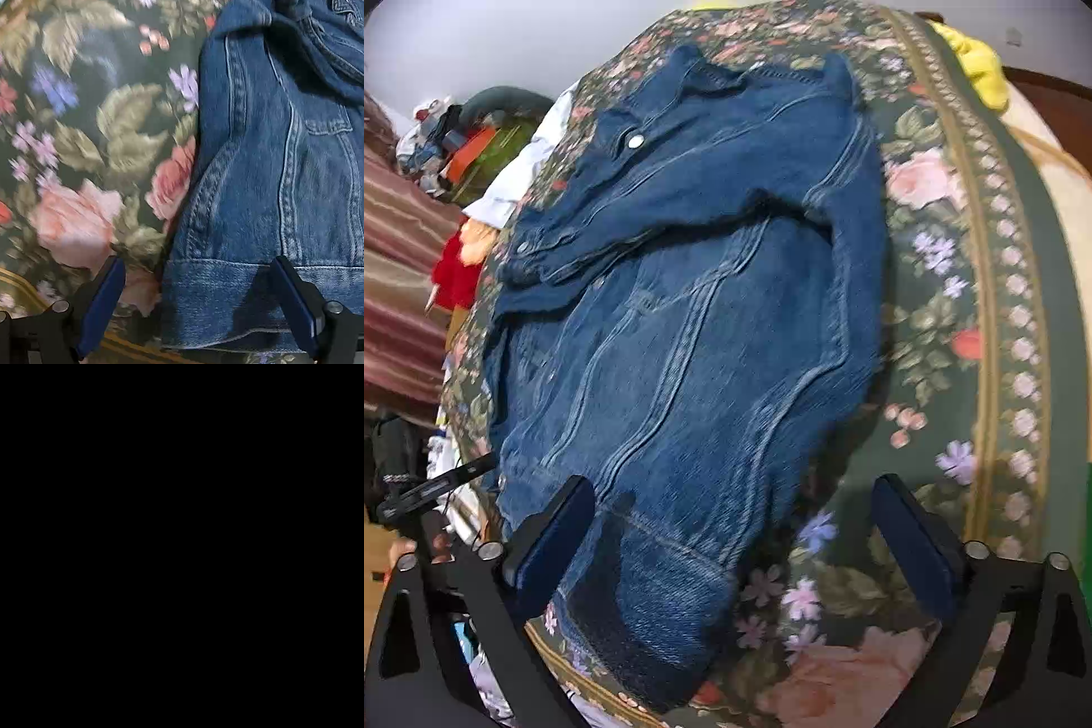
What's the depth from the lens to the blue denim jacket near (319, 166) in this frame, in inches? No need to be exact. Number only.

6

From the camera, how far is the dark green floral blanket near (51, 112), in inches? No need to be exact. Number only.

4

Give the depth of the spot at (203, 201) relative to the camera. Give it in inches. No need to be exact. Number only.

5

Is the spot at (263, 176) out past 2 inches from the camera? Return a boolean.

true

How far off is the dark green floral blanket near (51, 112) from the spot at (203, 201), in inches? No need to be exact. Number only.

3

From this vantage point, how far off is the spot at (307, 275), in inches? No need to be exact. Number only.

4

